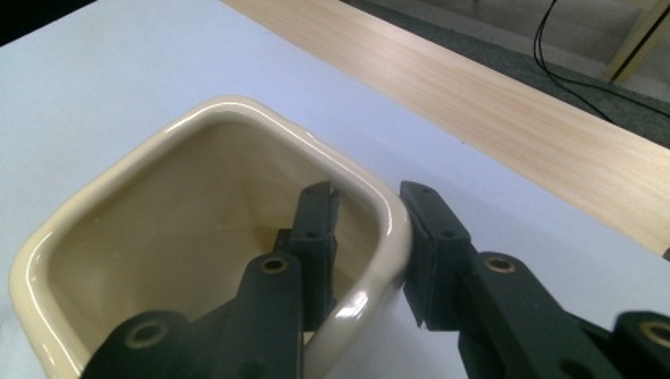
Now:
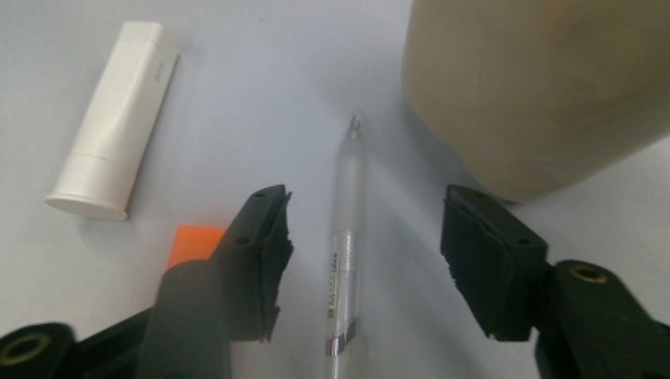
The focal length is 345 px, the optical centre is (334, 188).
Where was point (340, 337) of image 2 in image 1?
out of view
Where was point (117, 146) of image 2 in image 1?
out of view
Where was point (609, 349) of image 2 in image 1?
on the gripper
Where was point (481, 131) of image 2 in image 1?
out of view
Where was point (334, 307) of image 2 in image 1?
out of view
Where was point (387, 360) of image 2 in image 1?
out of view
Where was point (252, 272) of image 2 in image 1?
on the gripper
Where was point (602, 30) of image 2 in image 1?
out of view
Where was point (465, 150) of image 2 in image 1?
out of view
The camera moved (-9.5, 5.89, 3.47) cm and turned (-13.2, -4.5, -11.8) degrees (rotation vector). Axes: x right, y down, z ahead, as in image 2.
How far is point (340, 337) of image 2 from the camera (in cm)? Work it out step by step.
In image 1: out of view, so can't triangulate
Depth ≈ 12.4 cm
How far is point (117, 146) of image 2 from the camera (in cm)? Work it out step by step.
In image 1: out of view, so can't triangulate
Depth ≈ 13.3 cm
